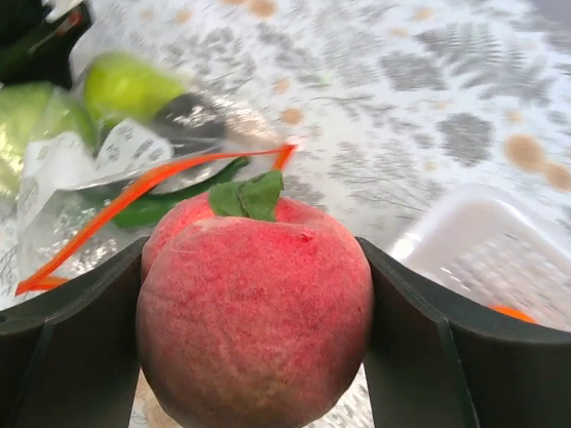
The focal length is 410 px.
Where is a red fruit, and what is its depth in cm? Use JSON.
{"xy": [254, 309], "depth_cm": 8.9}
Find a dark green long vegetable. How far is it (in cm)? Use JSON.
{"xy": [149, 207], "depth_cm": 33.0}
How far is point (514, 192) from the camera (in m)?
0.39
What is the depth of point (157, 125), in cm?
33.8
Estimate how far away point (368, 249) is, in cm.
12.8
